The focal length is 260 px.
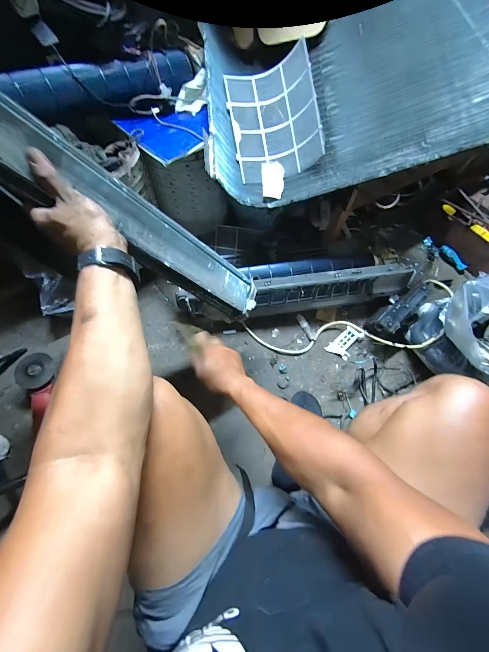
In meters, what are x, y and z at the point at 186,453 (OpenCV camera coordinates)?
(-0.073, 0.160, 0.329)

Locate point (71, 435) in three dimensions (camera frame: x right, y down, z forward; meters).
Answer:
(-0.152, 0.096, 0.229)

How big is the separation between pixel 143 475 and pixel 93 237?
0.280 metres

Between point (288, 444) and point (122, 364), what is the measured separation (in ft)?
0.807

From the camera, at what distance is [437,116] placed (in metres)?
0.584

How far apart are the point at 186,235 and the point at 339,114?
0.551 metres

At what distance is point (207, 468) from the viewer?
355 millimetres

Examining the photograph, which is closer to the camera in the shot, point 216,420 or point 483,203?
point 216,420

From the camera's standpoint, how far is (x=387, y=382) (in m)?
0.837

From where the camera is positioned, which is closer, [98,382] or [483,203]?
[98,382]

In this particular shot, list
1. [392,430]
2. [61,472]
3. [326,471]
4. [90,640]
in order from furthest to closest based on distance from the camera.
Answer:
[392,430] > [326,471] > [61,472] > [90,640]

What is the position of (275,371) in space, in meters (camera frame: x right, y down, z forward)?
(0.100, 0.144, 0.838)

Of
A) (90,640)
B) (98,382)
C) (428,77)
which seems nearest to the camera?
(90,640)

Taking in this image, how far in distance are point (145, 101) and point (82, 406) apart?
75.6cm

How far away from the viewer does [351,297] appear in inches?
33.51

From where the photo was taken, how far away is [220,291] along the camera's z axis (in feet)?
1.745

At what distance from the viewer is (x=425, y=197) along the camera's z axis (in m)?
1.026

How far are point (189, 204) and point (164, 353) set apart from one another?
1.601 feet

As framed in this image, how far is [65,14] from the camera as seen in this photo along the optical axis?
20.23 inches

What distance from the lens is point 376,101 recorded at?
648 millimetres

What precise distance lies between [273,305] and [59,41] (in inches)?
30.34

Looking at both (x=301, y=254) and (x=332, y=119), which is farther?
(x=301, y=254)

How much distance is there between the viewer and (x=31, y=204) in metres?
0.322
